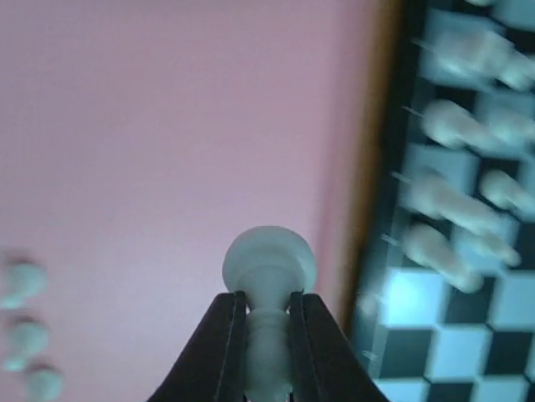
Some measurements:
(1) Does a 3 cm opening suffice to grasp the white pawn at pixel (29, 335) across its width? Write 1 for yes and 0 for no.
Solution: 1
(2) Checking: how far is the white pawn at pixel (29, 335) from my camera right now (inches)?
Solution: approximately 8.7 in
